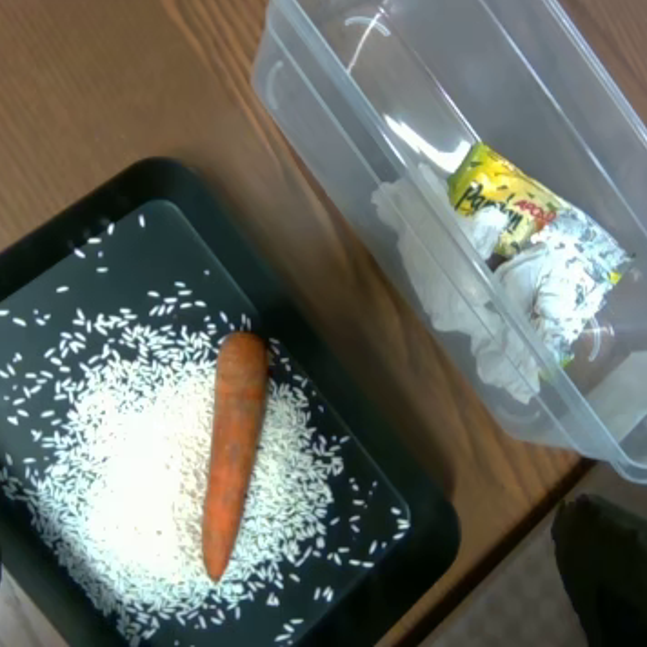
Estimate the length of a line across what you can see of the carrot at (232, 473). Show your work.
True size ≈ 12.6 cm
Edge pixels: (224, 570), (245, 333)
Size in the image = sqrt((245 - 224)^2 + (570 - 333)^2) = 238 px
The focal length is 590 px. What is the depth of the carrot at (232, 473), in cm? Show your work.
Distance = focal length * true size / size in the image = 590 * 12.6 / 238 = 31.2 cm
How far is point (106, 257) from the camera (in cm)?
32.7
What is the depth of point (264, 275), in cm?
33.6
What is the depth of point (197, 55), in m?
0.356
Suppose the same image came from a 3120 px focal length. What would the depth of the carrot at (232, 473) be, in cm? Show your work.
Distance = focal length * true size / size in the image = 3120 * 12.6 / 238 = 165.2 cm
